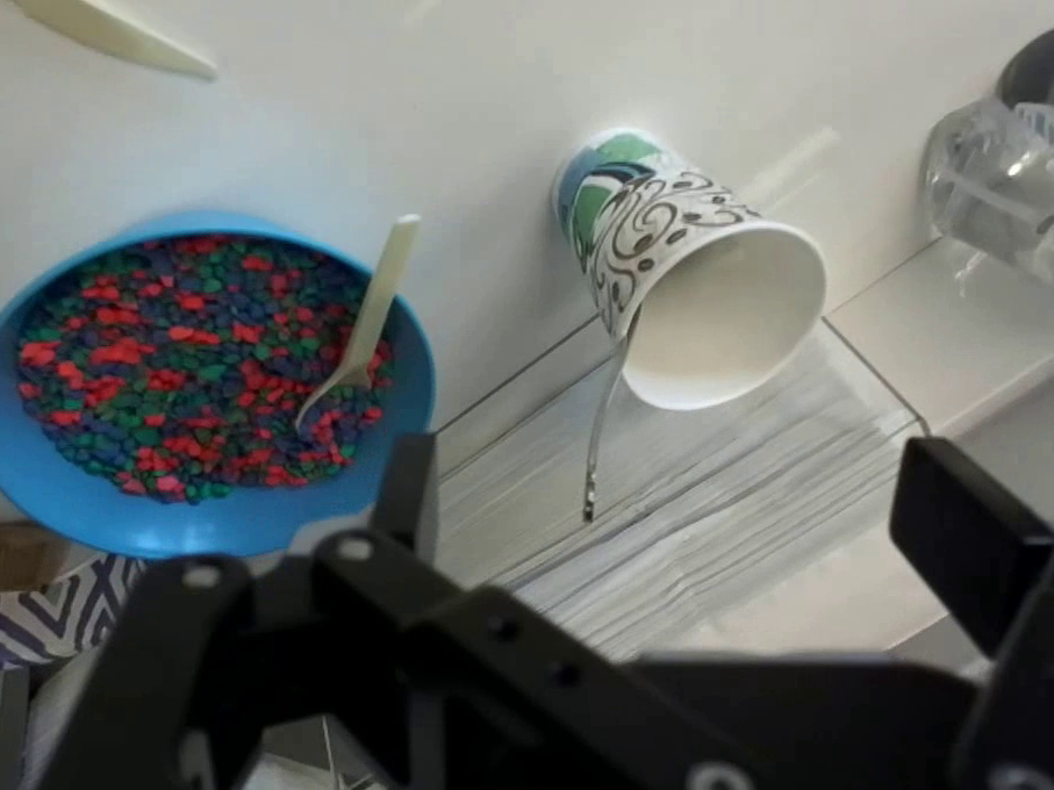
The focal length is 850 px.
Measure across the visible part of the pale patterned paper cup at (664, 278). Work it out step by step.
Actual span ≈ 11.9 cm
Opposite edges: (556, 210), (789, 357)
Span in the image = √((789 − 556)² + (357 − 210)²) = 275 px
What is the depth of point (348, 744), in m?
0.489
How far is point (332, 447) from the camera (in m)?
0.394
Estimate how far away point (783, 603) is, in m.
0.337
